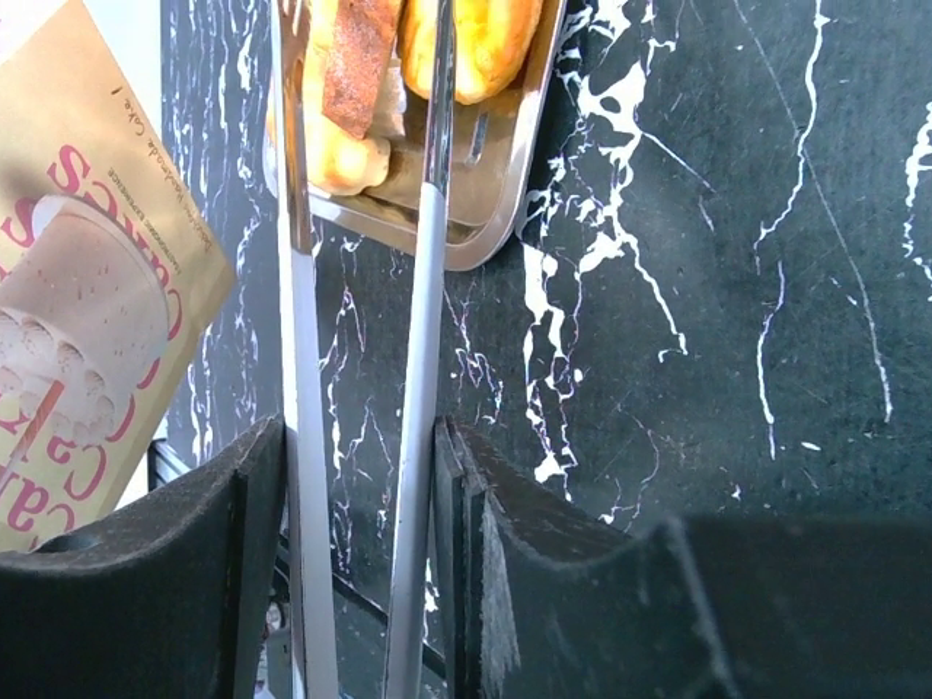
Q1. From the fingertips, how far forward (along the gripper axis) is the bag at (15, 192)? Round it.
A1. 14 cm

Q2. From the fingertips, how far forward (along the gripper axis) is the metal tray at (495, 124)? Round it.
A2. 16 cm

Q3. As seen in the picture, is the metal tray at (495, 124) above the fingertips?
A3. Yes

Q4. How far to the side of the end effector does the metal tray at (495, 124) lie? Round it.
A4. Right by 5 cm

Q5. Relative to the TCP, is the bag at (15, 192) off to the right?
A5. No

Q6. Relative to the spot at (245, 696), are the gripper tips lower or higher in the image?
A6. Higher

